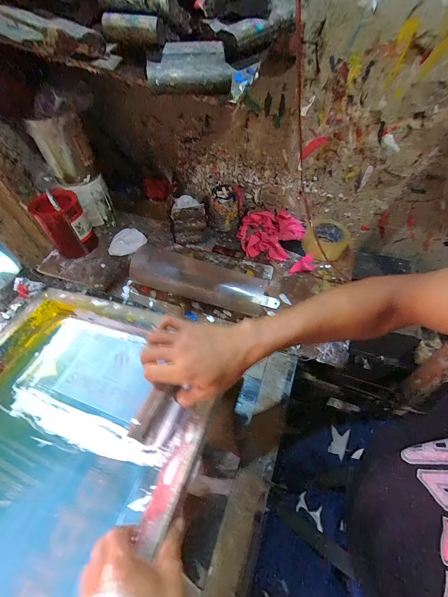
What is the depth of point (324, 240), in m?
0.667
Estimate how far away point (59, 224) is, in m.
0.595
